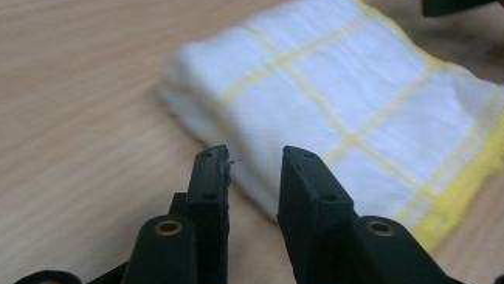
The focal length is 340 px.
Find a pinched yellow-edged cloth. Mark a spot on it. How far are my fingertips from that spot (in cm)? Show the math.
Where the fingertips would meet: pixel (252, 187), depth ≈ 11.4 cm
Pinched yellow-edged cloth: pixel (314, 79), depth ≈ 15.2 cm
Ahead = object depth - fingertip depth = 15.2 - 11.4 = 3.8 cm
Right of the fingertips ≈ 3.1 cm
Down from the fingertips ≈ -4.6 cm
Straight-line distance = √(ahead² + right² + down²) = √(3.8² + 3.1² + (-4.6)²) = 6.7 cm
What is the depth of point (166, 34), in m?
0.192
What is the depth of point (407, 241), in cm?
6.4
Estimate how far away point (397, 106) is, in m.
0.157
